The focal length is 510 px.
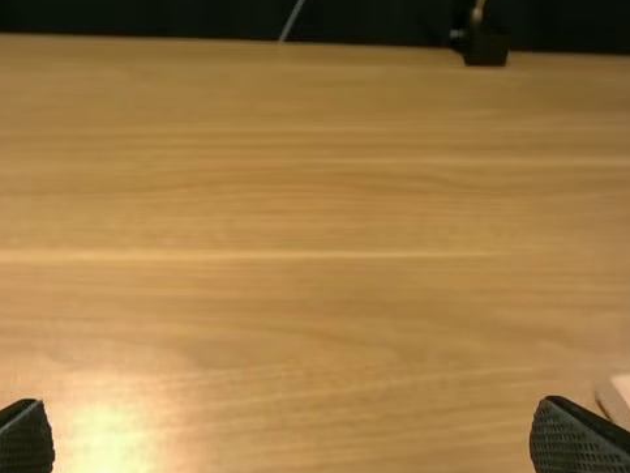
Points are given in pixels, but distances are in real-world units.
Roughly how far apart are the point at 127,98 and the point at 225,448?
1.130ft

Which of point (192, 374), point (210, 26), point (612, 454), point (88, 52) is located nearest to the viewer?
point (612, 454)

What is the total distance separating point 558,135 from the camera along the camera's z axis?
0.470 meters

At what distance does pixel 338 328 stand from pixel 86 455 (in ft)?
0.445

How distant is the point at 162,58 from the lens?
0.526 metres

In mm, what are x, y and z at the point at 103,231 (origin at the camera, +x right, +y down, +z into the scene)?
(-134, -3, 315)

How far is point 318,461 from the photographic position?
217 mm

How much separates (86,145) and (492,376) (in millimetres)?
328

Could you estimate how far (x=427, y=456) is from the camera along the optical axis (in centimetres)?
22.4

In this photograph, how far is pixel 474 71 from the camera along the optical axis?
567 mm

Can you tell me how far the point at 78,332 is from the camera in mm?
255

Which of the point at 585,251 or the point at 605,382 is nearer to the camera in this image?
the point at 605,382

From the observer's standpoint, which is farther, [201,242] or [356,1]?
[356,1]

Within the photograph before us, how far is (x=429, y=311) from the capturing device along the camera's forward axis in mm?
292

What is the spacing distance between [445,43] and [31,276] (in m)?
0.582

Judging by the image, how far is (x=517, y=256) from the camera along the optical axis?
0.336m

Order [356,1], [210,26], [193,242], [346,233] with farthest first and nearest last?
1. [356,1]
2. [210,26]
3. [346,233]
4. [193,242]

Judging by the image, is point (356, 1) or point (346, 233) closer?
point (346, 233)

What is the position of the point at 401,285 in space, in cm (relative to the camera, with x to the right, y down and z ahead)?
(5.1, 2.9, 30.5)

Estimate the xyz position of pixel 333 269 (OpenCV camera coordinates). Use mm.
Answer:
(11, 20, 309)

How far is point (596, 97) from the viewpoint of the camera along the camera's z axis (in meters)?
0.542

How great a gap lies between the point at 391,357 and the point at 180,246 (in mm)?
144

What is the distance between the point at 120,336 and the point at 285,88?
314 millimetres
